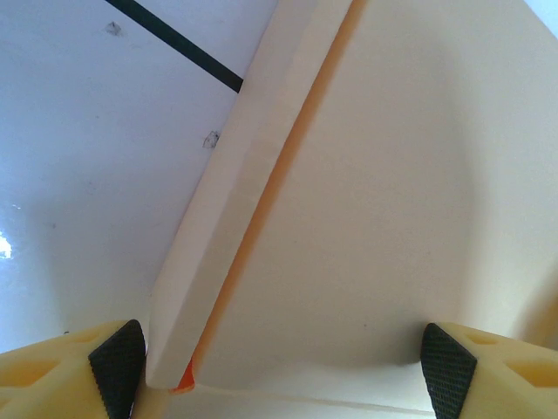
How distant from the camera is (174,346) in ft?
0.232

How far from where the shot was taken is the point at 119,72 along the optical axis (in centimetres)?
8.4

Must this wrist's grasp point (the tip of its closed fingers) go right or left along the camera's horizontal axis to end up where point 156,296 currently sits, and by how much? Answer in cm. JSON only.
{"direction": "left", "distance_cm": 3.4}

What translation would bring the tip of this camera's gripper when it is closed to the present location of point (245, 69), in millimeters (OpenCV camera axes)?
(-10, -73, 1)

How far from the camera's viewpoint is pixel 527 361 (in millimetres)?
70

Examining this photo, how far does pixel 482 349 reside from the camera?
0.239ft

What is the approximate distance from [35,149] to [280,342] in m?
0.075

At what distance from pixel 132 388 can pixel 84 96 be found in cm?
7.5

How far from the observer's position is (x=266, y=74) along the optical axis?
8.0cm

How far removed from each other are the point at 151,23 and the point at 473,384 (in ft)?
0.357

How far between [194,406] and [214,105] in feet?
0.245

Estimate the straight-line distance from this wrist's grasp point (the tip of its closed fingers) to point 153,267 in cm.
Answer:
4.2

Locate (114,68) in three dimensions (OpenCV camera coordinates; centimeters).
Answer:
(-4.0, -3.5, 8.3)

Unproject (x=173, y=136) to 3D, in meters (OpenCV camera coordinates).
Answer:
(-0.028, -0.020, 0.092)

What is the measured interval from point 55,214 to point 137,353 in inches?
1.65

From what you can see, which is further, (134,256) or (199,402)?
(134,256)

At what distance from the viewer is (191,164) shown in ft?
0.315

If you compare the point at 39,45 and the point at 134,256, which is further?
the point at 134,256

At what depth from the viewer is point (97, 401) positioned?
73mm

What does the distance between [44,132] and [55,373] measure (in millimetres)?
54

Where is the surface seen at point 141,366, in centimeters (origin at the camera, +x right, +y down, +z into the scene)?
(-3.7, 4.2, 9.3)

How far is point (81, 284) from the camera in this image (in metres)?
0.094

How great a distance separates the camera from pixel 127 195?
9.2 centimetres
